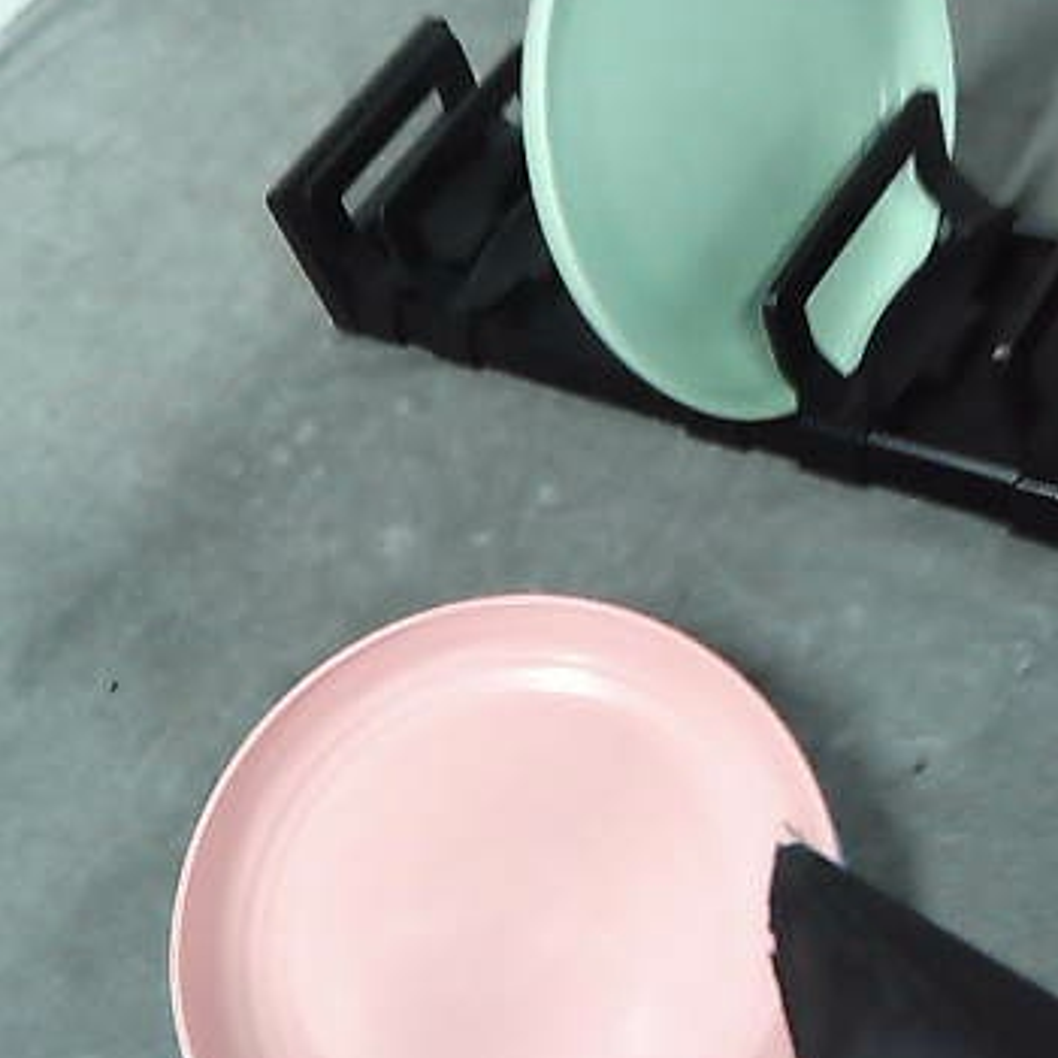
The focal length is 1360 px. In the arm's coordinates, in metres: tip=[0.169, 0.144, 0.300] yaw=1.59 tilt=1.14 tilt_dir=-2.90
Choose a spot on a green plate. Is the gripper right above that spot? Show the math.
Green plate: at (736, 119)
Spot straight below the gripper: below the image
Offset right in the image ≈ 0.057 m
Offset up in the image ≈ 0.359 m
Image right, in the arm's axes = (cos(yaw), sin(yaw)) = (cos(1.59), sin(1.59)) = (-0.019, 1.000)
Image up, in the arm's axes = (-sin(yaw), cos(yaw)) = (-1.000, -0.019)
Move = offset right × image right + offset up × image up = 0.057 × (-0.019, 1.000) + 0.359 × (-1.000, -0.019) = (-0.360, 0.050) m
Target = tip + move = (0.169, 0.144) + (-0.360, 0.050) = (-0.191, 0.194) m
Length of the move = √((-0.360)² + 0.050²) = 0.363 m
Lined up (within 0.02 m)? 0.363 ≥ 0.02, so no
